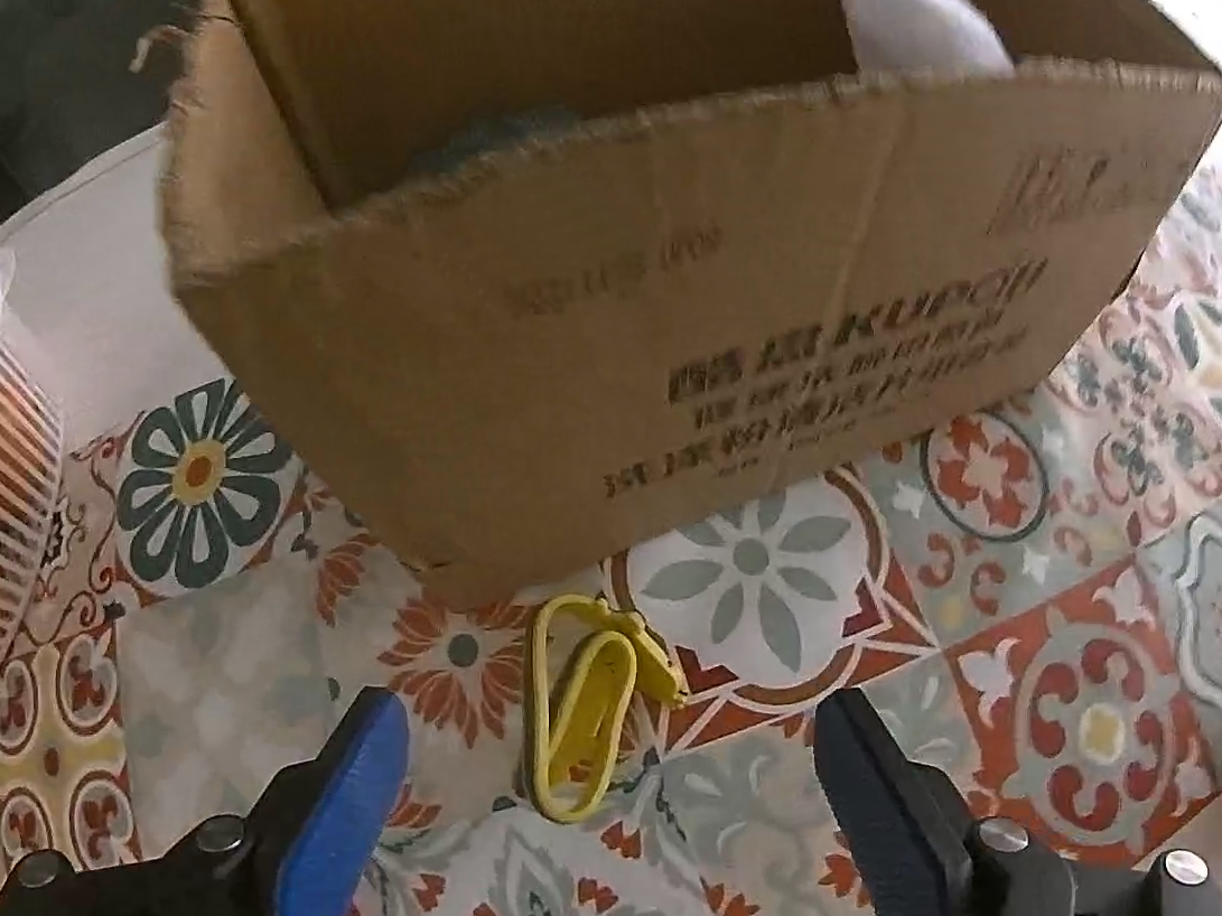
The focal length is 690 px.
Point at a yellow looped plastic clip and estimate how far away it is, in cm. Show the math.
Location: (571, 727)
Edge pixels: (605, 601), (605, 793)
Span in the image = 793 - 601 = 192 px
Actual span ≈ 5.1 cm
Depth = focal length · actual span / span in the image = 690 · 5.1 / 192 = 18.3 cm
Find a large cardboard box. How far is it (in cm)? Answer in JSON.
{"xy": [776, 262], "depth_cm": 11.0}
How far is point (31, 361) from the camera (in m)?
0.23
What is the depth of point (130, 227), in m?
0.31
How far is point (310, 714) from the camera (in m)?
0.20
